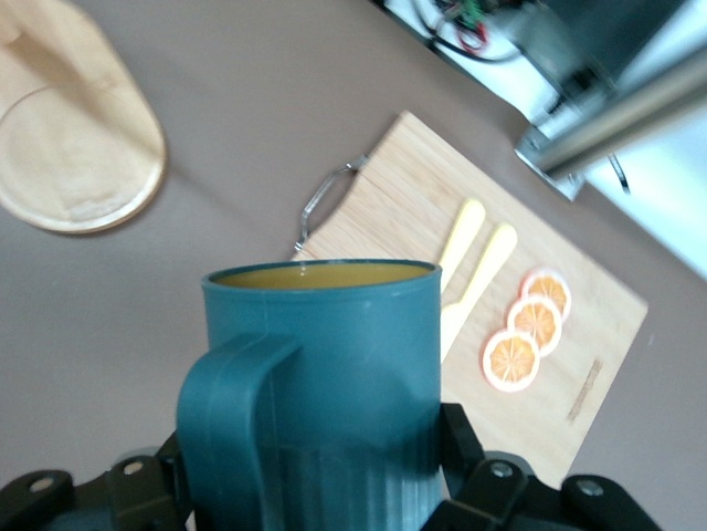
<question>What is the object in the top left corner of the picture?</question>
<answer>A light wooden board or tray</answer>
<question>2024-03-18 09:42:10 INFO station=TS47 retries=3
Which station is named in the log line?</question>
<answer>The station in the log line is TS47.</answer>
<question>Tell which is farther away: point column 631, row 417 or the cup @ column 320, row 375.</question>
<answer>point column 631, row 417</answer>
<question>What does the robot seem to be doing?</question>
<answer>Holding or moving a mug</answer>
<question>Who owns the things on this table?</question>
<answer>Can't tell from the photo</answer>
